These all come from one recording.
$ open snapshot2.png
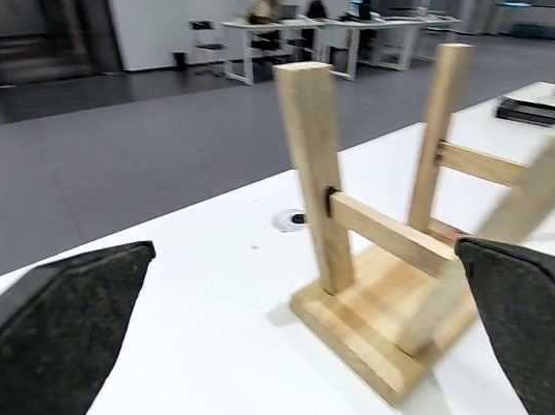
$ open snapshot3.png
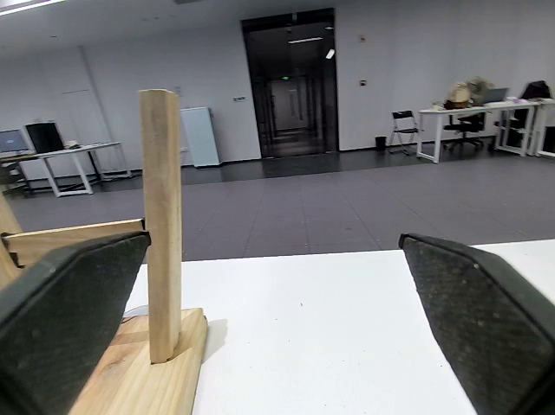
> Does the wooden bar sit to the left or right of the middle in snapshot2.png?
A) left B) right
B)
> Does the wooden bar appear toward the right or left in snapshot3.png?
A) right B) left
B)
